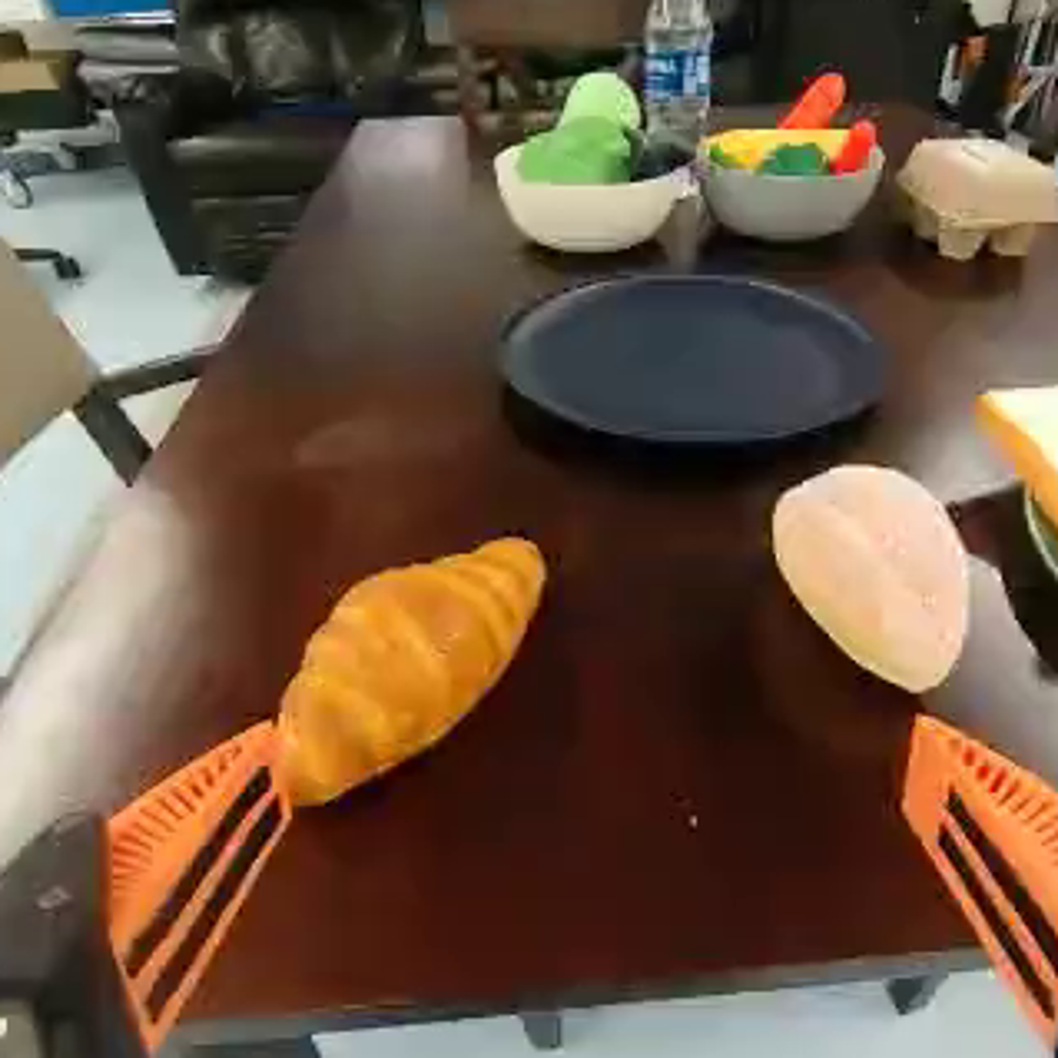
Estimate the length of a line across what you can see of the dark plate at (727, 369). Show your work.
Physical size ≈ 24.5 cm
Edge pixels: (502, 369), (883, 369)
Size in the image = 883 - 502 = 381 px
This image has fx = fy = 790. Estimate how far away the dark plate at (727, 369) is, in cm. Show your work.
Depth = focal length * physical size / size in the image = 790 * 24.5 / 381 = 50.8 cm
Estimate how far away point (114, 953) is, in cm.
11.6
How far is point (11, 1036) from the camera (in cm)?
10.1
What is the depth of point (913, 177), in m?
0.718
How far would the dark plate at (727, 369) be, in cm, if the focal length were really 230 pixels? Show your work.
Depth = focal length * physical size / size in the image = 230 * 24.5 / 381 = 14.8 cm
